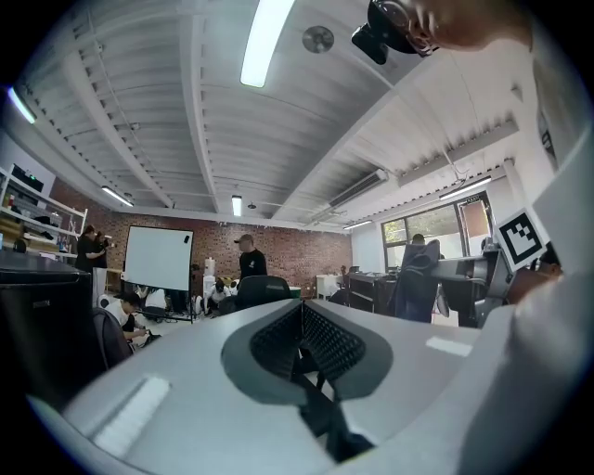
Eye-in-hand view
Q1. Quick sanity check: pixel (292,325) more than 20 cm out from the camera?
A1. no

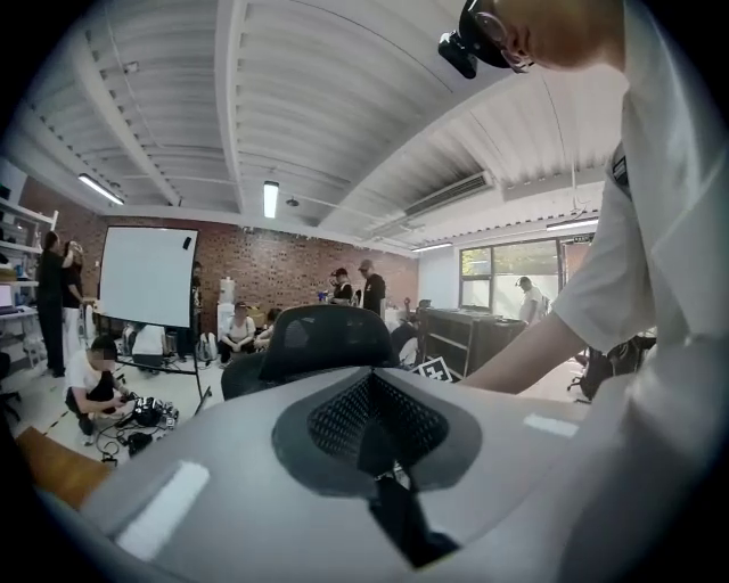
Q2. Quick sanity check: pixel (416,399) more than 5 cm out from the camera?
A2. yes

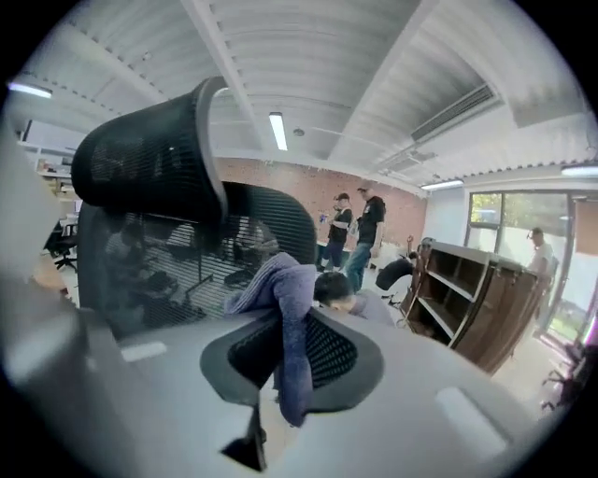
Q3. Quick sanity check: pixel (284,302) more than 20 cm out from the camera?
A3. no

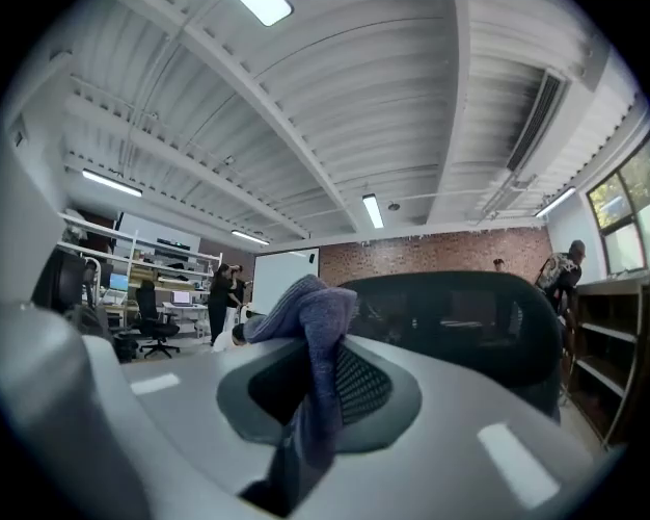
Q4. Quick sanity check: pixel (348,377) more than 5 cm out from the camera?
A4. yes

